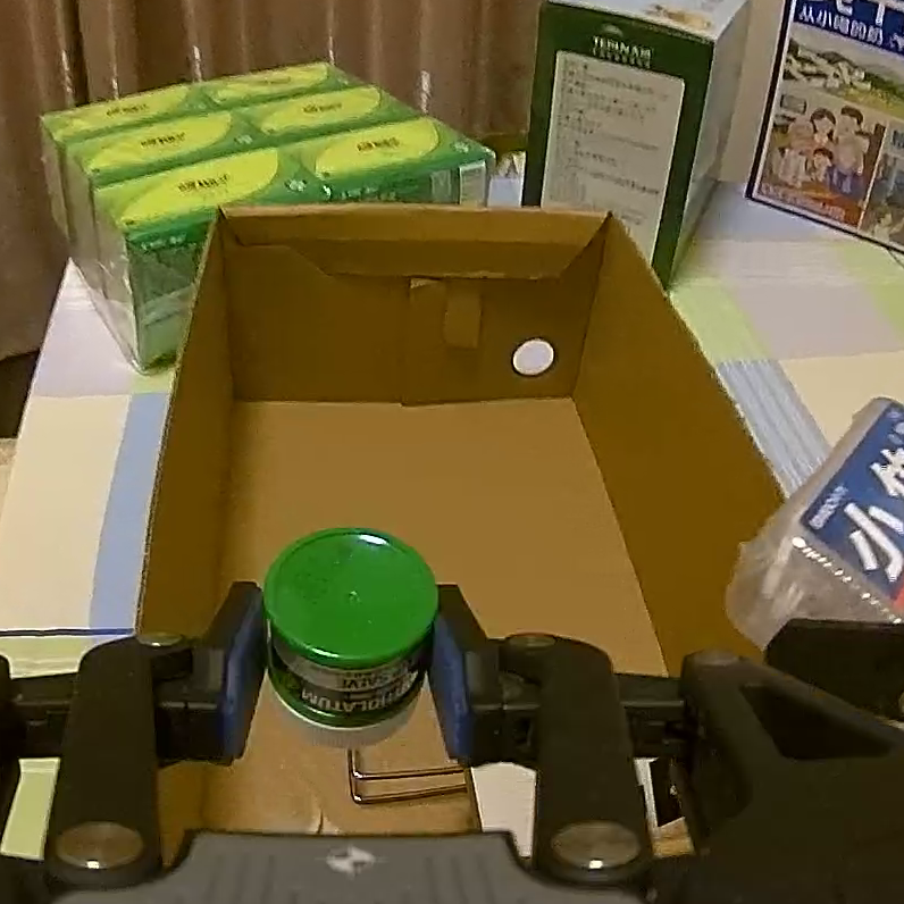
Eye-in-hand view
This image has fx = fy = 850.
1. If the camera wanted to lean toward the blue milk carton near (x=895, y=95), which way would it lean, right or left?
right
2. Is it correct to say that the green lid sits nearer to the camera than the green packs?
yes
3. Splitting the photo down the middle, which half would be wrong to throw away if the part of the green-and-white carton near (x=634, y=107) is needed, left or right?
right
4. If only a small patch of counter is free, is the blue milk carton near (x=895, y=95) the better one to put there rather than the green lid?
no
